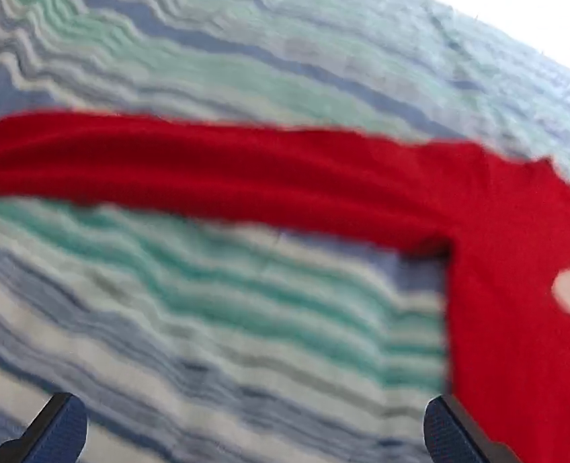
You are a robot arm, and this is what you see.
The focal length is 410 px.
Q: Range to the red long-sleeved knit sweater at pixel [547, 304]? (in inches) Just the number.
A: 8.9
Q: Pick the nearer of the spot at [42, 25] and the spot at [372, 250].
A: spot at [372, 250]
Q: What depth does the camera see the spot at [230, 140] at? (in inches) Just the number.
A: 9.6
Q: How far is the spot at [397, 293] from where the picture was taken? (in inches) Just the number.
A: 8.2
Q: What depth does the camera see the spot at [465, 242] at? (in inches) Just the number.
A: 9.5
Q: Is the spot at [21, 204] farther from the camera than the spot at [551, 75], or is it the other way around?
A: spot at [551, 75]
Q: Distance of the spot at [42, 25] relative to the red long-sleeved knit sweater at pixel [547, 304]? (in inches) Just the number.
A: 18.0
